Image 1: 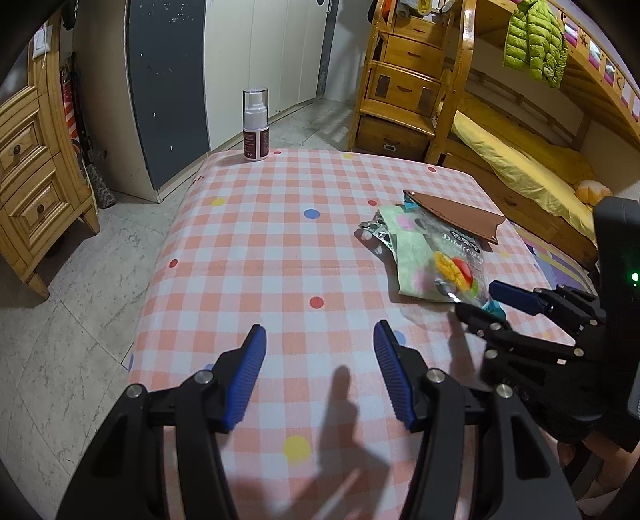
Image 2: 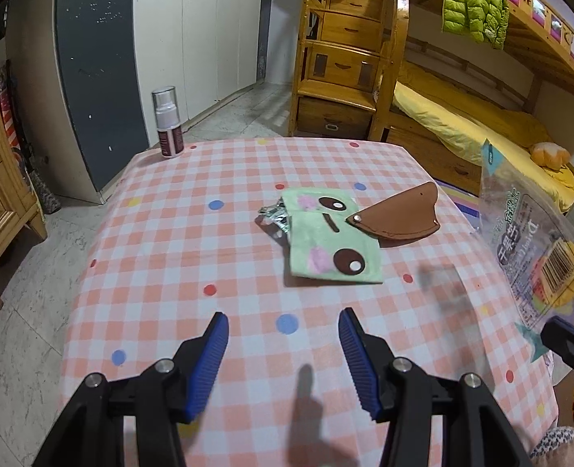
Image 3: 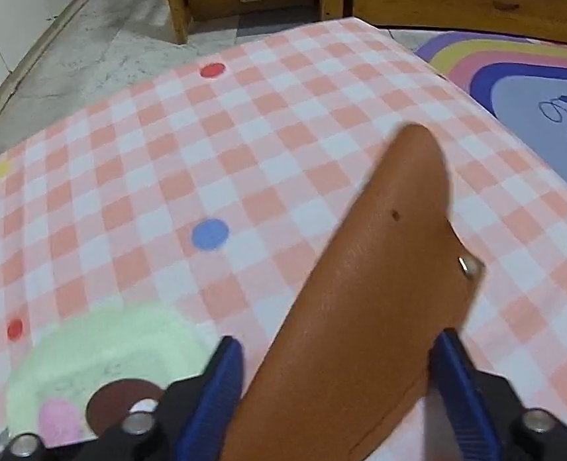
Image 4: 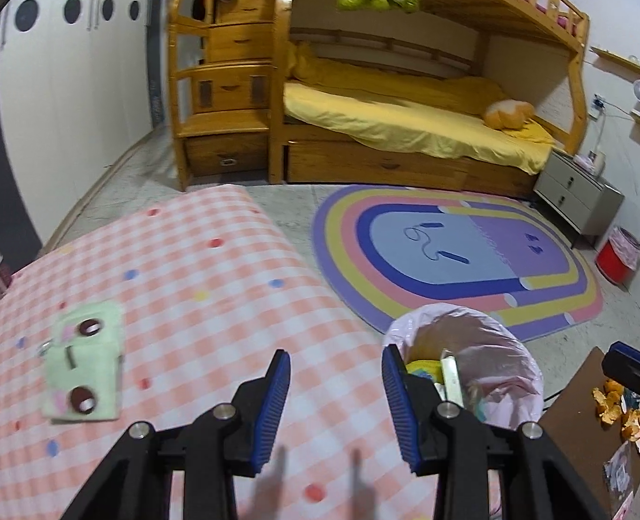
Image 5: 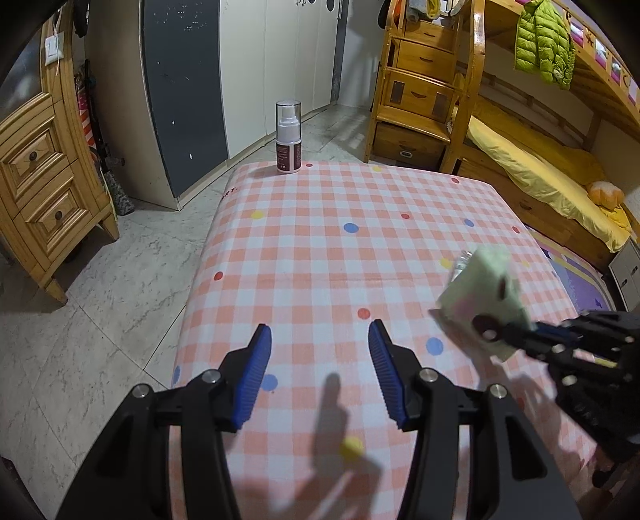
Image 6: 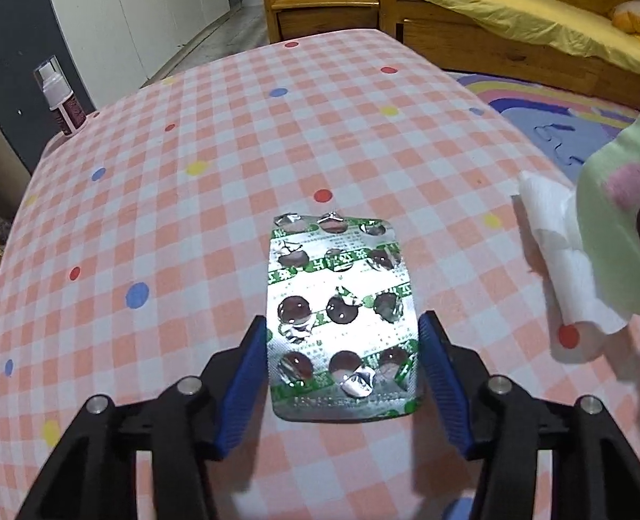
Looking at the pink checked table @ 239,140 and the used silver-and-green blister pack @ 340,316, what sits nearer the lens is the used silver-and-green blister pack.
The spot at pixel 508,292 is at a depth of 13.0cm.
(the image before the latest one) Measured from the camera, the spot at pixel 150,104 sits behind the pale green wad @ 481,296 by 40.3cm.
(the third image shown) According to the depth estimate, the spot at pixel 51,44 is 130.9cm from the camera.
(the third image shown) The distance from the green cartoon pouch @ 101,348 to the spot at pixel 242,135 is 11.4cm.
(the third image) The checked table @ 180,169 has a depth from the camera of 18.1cm.
